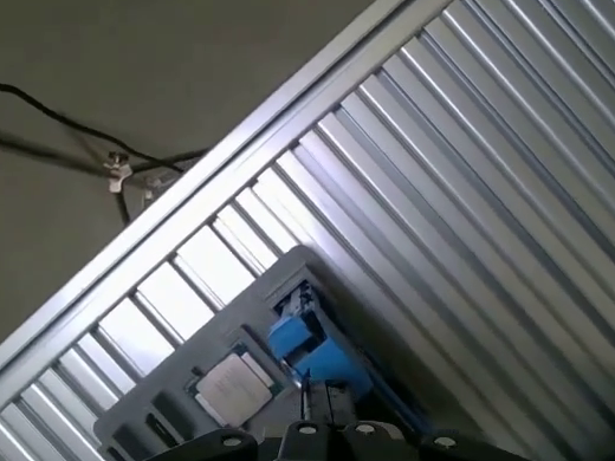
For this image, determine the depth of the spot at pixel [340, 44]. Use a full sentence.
The spot at pixel [340, 44] is at a depth of 34.2 centimetres.
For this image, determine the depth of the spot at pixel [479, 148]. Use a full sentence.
The spot at pixel [479, 148] is at a depth of 34.3 centimetres.
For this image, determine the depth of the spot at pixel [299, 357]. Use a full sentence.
The spot at pixel [299, 357] is at a depth of 18.2 centimetres.
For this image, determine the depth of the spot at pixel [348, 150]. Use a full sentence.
The spot at pixel [348, 150] is at a depth of 34.1 centimetres.
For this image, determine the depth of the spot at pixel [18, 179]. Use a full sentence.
The spot at pixel [18, 179] is at a depth of 111.4 centimetres.
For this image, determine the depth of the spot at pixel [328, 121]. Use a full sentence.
The spot at pixel [328, 121] is at a depth of 34.1 centimetres.
